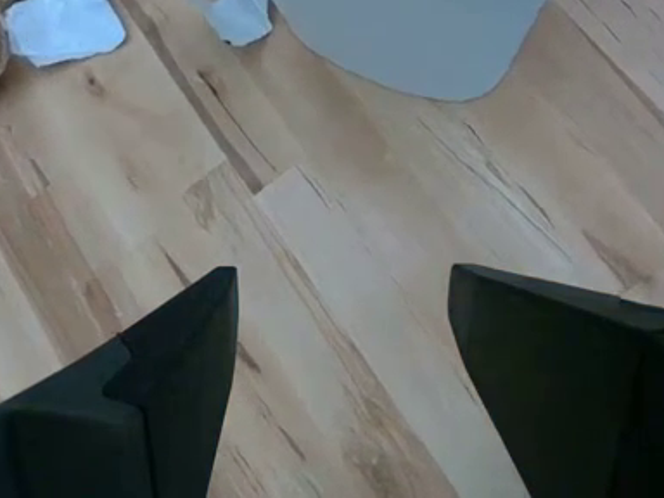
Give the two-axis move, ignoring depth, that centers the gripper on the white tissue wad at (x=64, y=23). left: 7.0 in; up: 1.1 in
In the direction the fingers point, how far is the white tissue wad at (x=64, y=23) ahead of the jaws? approximately 13.1 in
